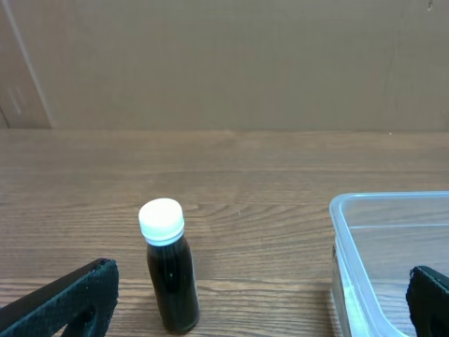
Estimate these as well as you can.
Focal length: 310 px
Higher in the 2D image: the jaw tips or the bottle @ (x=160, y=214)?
The bottle @ (x=160, y=214)
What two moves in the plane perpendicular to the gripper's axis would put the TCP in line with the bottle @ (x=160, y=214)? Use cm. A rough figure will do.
Left 7 centimetres, then down 5 centimetres
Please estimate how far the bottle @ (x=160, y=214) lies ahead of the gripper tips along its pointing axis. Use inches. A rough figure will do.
4 inches
